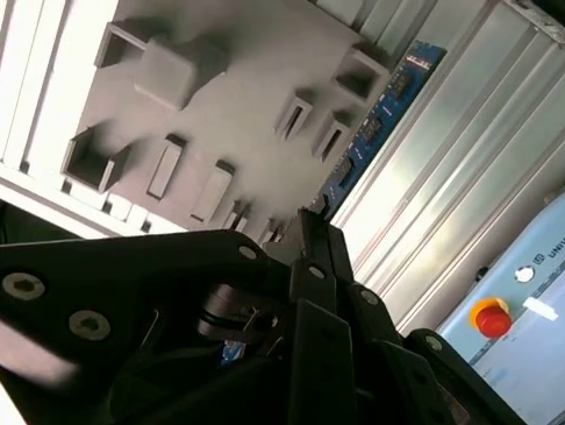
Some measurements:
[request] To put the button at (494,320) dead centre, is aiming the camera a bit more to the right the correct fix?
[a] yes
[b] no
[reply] [a]
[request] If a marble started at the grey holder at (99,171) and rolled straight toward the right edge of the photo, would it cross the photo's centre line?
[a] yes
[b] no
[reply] [a]
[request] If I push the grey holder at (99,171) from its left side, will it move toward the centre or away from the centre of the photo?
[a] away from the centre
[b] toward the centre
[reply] [b]
